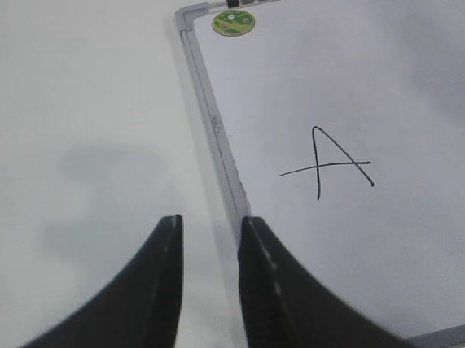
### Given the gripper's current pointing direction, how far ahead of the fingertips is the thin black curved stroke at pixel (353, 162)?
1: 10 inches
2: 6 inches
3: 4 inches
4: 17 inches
1

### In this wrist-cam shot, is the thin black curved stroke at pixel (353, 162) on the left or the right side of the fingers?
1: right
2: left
1

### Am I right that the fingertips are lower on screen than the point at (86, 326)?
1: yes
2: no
2

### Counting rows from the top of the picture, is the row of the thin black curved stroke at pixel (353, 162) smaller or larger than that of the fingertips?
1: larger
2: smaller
2

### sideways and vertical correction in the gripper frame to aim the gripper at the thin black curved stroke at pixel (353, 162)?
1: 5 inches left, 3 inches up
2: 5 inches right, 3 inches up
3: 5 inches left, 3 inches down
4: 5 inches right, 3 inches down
4

